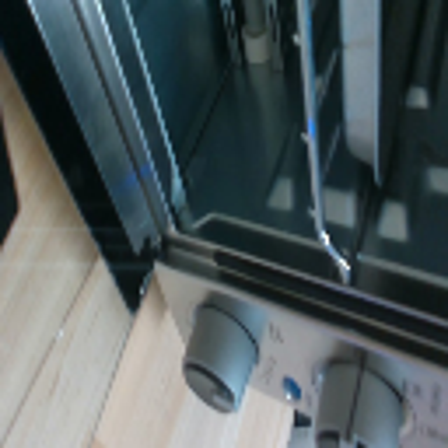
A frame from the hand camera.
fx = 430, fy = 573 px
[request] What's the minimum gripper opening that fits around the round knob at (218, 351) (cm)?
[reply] To fit around the round knob at (218, 351), the fingers should spread 2.7 centimeters.
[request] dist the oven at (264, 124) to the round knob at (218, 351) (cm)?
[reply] The distance separating the oven at (264, 124) and the round knob at (218, 351) is roughly 8.4 centimeters.
